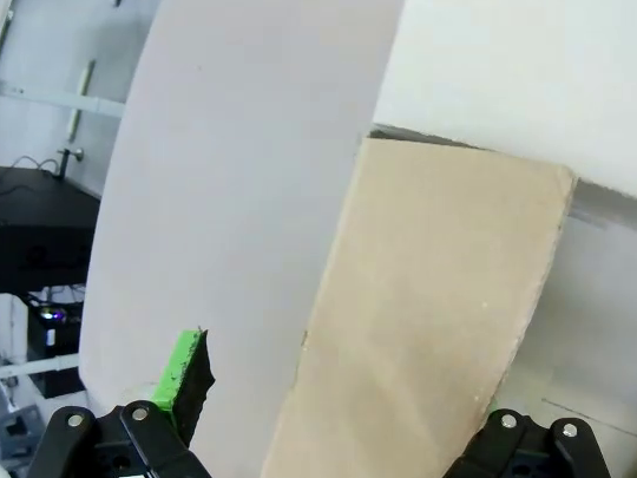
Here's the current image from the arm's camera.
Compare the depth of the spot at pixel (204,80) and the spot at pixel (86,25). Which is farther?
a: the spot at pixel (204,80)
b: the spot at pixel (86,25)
b
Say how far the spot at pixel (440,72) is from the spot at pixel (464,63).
0.4 in
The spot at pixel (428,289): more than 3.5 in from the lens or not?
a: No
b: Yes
b
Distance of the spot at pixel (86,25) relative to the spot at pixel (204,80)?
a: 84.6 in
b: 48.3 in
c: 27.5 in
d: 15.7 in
a
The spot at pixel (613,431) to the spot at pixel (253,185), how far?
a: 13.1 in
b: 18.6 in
a
